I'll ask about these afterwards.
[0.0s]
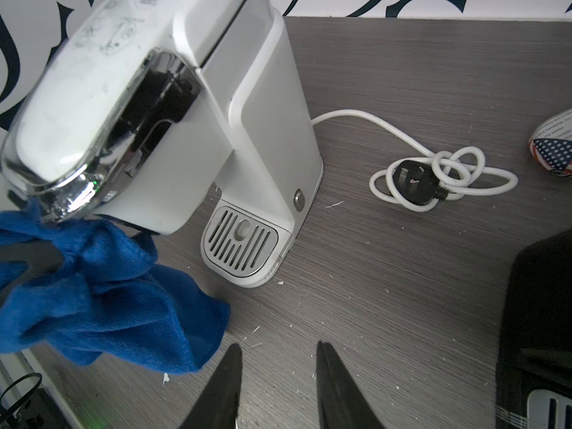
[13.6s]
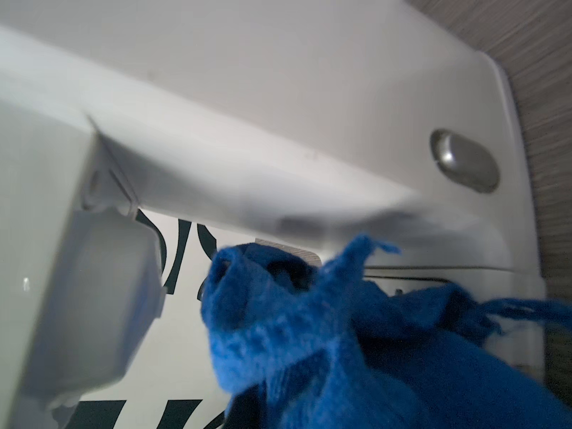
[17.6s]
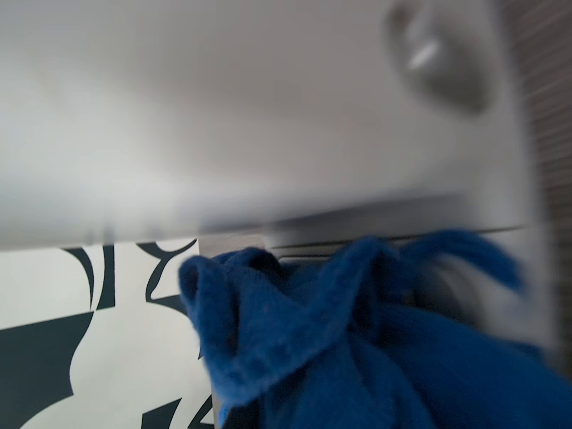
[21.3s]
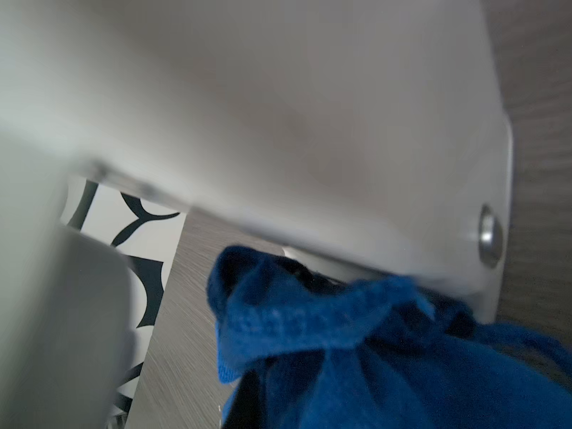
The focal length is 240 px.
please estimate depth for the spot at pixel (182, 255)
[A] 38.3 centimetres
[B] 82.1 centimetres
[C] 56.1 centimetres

[A] 38.3 centimetres

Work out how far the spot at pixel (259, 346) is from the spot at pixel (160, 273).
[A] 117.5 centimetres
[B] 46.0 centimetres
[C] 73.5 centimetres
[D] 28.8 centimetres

[B] 46.0 centimetres

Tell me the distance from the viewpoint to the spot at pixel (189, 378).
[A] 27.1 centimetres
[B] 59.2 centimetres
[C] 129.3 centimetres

[A] 27.1 centimetres

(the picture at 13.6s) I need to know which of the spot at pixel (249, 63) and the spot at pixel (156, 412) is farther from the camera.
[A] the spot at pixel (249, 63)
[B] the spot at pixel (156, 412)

[B] the spot at pixel (156, 412)

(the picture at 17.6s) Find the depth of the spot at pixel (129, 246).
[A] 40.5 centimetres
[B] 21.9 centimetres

[A] 40.5 centimetres

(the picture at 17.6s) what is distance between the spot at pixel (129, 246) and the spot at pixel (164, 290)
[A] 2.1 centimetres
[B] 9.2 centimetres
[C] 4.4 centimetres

[B] 9.2 centimetres

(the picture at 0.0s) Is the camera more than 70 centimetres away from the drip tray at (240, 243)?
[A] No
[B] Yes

[A] No

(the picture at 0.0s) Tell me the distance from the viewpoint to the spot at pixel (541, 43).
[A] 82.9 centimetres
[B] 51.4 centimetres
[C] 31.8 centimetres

[C] 31.8 centimetres

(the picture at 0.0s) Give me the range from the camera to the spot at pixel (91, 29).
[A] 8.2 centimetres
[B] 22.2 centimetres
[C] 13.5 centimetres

[C] 13.5 centimetres

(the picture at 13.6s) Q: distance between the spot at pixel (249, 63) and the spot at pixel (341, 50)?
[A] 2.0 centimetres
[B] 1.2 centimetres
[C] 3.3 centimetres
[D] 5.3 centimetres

[C] 3.3 centimetres

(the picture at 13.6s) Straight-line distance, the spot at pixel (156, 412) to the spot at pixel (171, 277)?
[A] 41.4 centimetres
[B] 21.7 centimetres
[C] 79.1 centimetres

[B] 21.7 centimetres

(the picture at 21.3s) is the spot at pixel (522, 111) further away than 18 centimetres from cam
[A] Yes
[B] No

[B] No

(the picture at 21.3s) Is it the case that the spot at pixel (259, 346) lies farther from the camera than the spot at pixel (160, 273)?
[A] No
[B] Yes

[A] No

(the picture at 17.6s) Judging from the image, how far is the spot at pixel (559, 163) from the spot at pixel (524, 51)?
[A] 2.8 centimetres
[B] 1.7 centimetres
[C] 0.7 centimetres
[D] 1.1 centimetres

[A] 2.8 centimetres

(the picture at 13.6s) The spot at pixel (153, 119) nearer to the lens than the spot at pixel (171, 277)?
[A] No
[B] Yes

[B] Yes

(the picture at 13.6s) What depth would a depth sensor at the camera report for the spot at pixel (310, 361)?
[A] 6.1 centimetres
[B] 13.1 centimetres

[A] 6.1 centimetres

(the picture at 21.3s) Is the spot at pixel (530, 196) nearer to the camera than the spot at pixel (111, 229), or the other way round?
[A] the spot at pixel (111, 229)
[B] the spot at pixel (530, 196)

[B] the spot at pixel (530, 196)

